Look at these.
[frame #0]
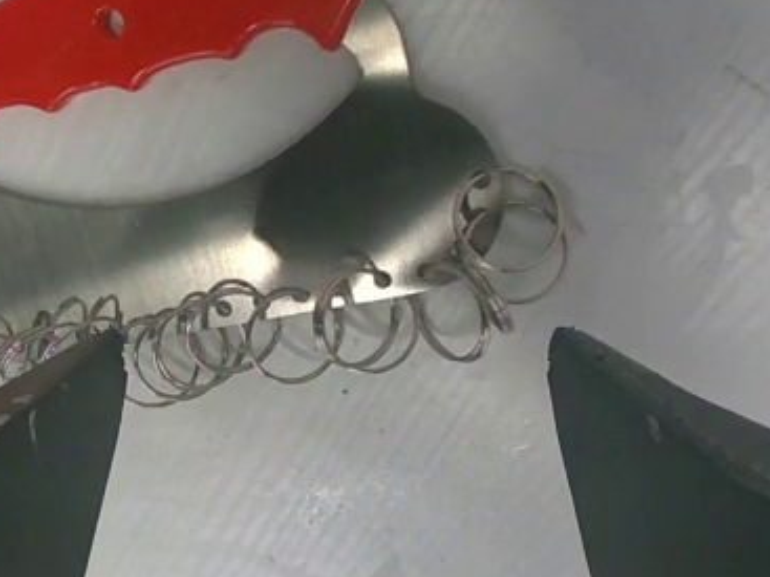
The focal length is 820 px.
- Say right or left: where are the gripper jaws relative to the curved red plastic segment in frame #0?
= right
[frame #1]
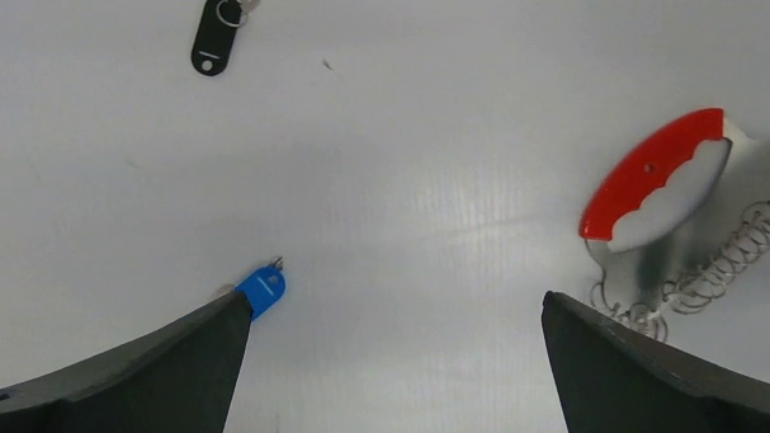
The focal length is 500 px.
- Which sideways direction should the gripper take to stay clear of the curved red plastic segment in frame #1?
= left
